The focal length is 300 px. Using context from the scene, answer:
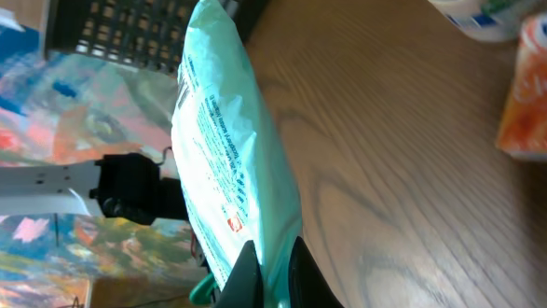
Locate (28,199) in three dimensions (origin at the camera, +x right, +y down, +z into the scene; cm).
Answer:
(-30.1, 5.6, 36.3)

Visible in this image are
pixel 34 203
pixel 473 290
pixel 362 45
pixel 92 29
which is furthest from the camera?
pixel 92 29

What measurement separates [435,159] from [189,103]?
179 mm

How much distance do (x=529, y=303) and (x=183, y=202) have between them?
0.384 m

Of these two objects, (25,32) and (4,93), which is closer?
(25,32)

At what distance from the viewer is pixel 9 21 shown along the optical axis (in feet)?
2.255

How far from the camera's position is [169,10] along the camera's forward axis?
1.471ft

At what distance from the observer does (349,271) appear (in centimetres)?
25.1

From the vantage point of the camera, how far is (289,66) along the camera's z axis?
1.296 feet

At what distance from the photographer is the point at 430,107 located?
0.734 ft

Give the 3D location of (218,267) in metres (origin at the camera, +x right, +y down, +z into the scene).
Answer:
(-0.022, 0.045, 0.121)

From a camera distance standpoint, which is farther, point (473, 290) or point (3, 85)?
point (3, 85)

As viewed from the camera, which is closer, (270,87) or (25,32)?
(270,87)

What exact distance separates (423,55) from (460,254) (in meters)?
0.149

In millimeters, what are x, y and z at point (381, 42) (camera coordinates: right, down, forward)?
(98, -102, 276)

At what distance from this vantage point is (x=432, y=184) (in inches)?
8.32

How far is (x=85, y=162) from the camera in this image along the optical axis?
0.390m

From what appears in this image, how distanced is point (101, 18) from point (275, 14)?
25.2 cm

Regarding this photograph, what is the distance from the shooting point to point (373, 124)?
0.866 feet

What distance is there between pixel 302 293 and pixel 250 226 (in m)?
0.030

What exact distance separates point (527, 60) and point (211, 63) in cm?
16.2

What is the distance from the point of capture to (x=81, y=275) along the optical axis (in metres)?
1.333

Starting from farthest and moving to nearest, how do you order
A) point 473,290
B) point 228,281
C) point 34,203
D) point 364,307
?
point 34,203 > point 364,307 > point 473,290 > point 228,281
